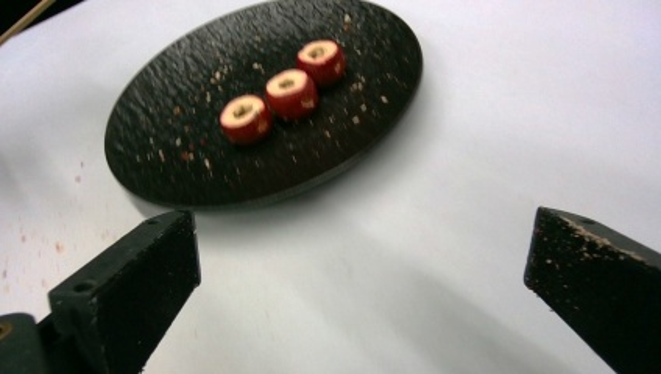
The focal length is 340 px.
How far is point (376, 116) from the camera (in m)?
0.18
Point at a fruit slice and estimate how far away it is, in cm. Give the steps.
Position in the image: (292, 97)
Edges: (281, 72), (303, 117)
Apparent size = sqrt((303 - 281)**2 + (117 - 72)**2) = 50 px
True size ~ 3.1 cm
Depth = focal length * true size / apparent size = 340 * 3.1 / 50 = 21.1 cm
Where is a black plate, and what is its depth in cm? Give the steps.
Position in the image: (175, 162)
Edges: (107, 161), (418, 45)
Apparent size = sqrt((418 - 107)**2 + (161 - 45)**2) = 332 px
True size ~ 20.0 cm
Depth = focal length * true size / apparent size = 340 * 20.0 / 332 = 20.5 cm
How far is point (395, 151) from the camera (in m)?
0.19
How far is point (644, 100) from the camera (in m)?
0.18
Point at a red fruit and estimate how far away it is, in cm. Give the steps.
Position in the image: (247, 120)
Edges: (223, 131), (268, 108)
Apparent size = sqrt((268 - 223)**2 + (131 - 108)**2) = 51 px
True size ~ 2.8 cm
Depth = focal length * true size / apparent size = 340 * 2.8 / 51 = 18.7 cm
